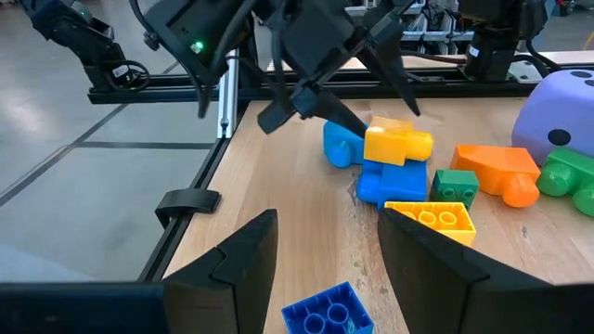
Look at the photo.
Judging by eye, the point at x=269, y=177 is 13 inches from the camera.
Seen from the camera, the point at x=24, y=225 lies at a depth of 57 inches.
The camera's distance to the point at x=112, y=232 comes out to 54 inches.
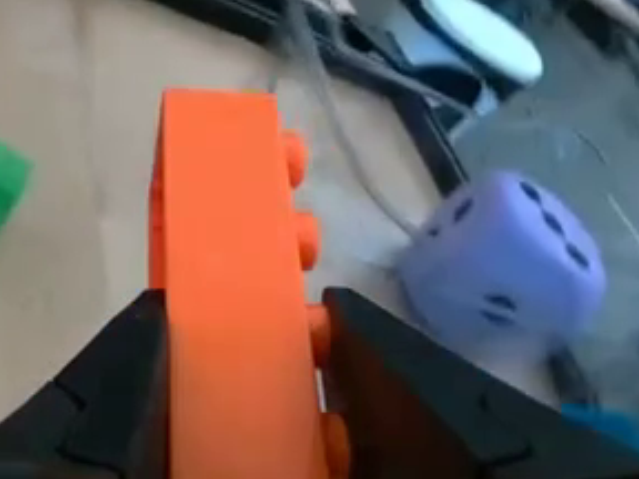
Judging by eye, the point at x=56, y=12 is 16 inches from the camera.
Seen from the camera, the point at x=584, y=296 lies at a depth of 16 inches.
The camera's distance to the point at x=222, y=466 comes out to 3 inches.
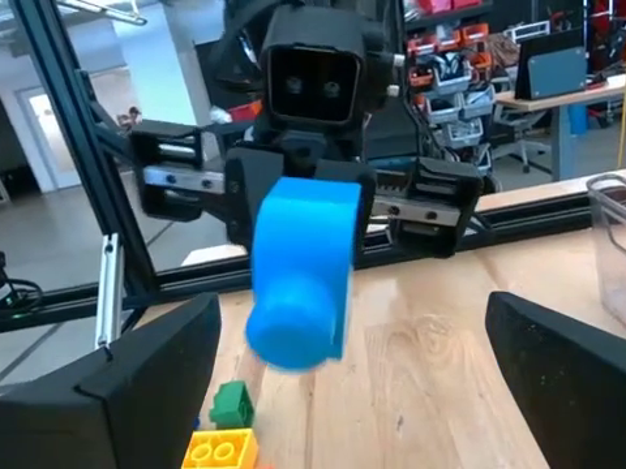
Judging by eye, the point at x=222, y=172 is 9 inches from the camera.
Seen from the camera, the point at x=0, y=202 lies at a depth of 204 inches.
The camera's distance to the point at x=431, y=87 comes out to 78 inches.
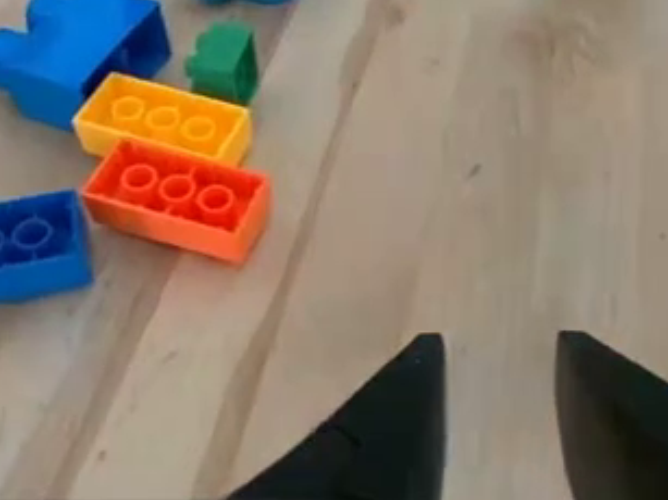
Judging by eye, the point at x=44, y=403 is 10 inches from the camera.
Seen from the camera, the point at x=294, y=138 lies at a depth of 13 inches.
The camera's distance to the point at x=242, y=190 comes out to 11 inches.
